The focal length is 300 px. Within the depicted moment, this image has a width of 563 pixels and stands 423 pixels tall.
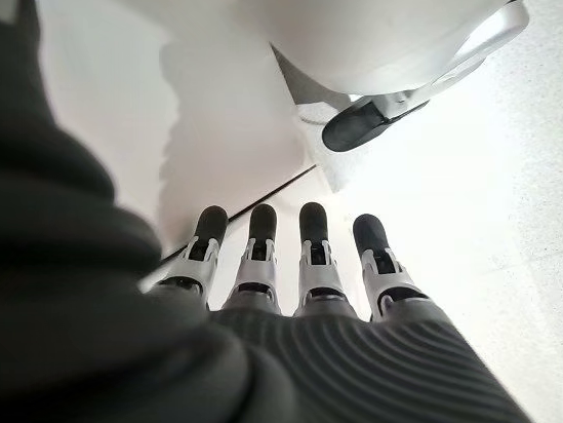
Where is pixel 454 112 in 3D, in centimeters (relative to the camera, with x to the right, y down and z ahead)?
(28.4, -16.2, 53.0)

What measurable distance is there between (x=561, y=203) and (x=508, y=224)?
7.9cm

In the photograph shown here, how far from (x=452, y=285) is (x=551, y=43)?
1.349 ft

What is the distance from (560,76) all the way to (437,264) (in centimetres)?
34.3

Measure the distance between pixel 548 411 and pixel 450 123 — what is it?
58.1cm

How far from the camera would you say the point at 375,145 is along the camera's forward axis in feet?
1.865

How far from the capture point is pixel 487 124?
523mm

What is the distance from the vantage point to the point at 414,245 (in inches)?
23.27

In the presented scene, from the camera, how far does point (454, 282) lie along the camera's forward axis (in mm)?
589

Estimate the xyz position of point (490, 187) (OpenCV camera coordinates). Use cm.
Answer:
(35.2, -4.0, 54.1)

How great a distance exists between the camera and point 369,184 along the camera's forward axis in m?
0.584

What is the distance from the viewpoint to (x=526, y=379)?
23.32 inches

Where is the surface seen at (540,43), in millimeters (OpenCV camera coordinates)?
(385, -249, 482)

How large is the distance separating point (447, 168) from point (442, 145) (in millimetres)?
42

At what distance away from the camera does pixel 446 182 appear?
1.823 ft

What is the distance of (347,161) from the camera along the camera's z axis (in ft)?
1.920

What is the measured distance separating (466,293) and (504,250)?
0.101 m

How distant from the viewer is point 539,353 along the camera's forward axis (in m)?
0.577
